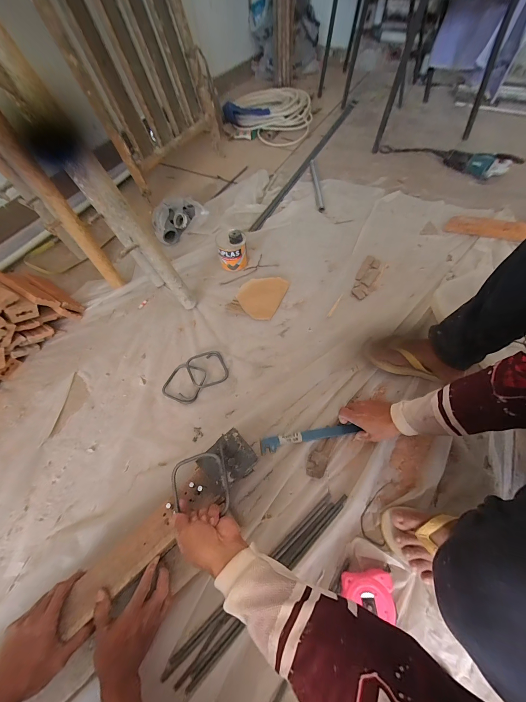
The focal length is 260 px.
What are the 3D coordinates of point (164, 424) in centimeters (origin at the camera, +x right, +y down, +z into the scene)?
(-24.1, 17.8, 63.5)

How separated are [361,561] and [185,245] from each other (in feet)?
3.33

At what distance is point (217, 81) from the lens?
1.51 metres

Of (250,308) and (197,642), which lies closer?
(197,642)

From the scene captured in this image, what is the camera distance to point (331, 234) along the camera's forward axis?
0.95 meters

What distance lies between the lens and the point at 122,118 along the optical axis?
0.85 metres

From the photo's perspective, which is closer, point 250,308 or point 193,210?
point 250,308

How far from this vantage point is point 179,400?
2.135 ft

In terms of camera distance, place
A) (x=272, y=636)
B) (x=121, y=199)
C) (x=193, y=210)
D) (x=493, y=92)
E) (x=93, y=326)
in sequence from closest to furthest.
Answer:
(x=272, y=636) → (x=121, y=199) → (x=93, y=326) → (x=193, y=210) → (x=493, y=92)

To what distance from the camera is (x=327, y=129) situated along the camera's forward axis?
4.402 ft

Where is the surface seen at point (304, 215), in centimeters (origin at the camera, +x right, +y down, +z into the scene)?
(16.0, -52.4, 101.3)

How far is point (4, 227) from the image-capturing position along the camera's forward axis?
779mm

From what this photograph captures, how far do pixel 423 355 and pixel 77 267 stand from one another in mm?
1121

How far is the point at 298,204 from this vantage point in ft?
3.40

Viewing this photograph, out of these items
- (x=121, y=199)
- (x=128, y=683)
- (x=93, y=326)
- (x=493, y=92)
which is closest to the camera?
(x=128, y=683)

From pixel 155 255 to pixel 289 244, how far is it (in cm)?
48.5

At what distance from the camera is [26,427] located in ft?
2.09

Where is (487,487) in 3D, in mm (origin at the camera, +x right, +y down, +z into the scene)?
(466, 283, 543)

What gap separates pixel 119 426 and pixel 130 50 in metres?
1.13

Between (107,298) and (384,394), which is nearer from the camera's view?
(384,394)

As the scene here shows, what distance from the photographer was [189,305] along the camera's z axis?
787 mm

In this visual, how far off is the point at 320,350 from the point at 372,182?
0.87 meters

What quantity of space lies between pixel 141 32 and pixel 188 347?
100.1 cm
